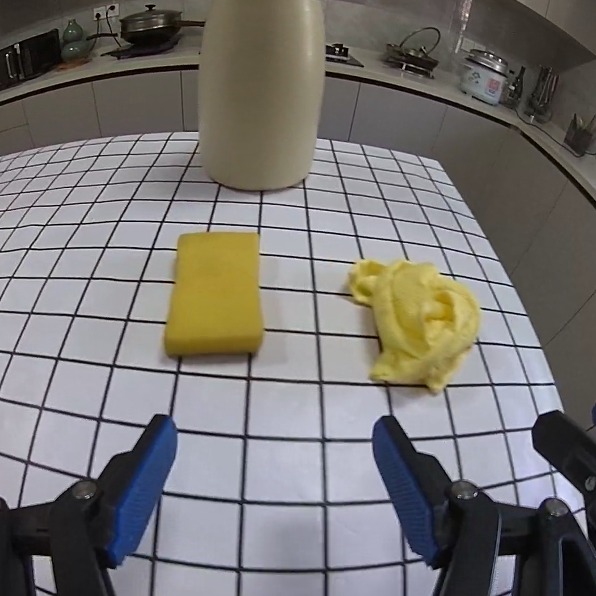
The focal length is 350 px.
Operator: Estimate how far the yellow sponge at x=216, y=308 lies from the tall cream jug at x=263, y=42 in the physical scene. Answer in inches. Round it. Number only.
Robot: 9
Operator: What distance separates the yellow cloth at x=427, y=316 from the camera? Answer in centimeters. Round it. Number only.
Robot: 19
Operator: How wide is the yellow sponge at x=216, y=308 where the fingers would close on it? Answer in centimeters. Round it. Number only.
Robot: 6
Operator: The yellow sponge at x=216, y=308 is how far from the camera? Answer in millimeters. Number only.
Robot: 216
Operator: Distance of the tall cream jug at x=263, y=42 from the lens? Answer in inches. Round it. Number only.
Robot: 8
